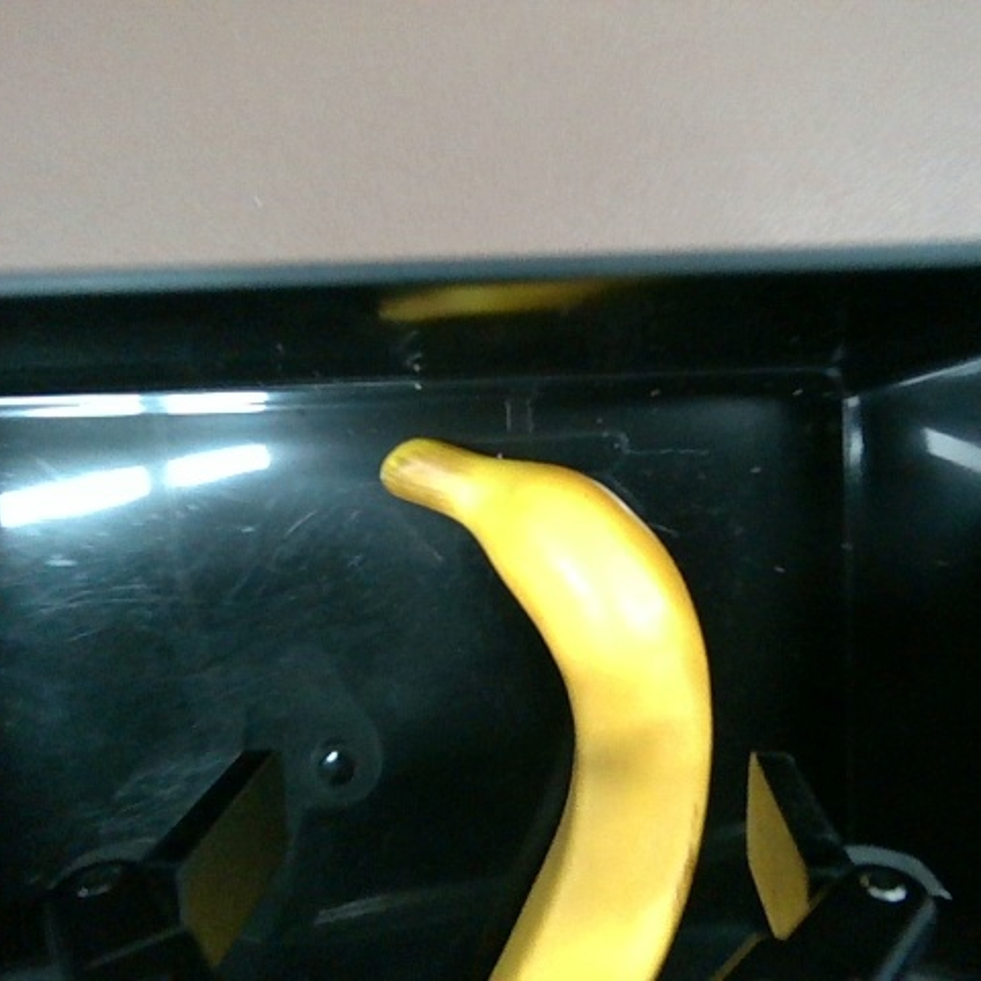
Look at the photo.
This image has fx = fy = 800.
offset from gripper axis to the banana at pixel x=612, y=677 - 0.8 inches right, 0.8 inches up
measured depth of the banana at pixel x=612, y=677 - 7.2 inches
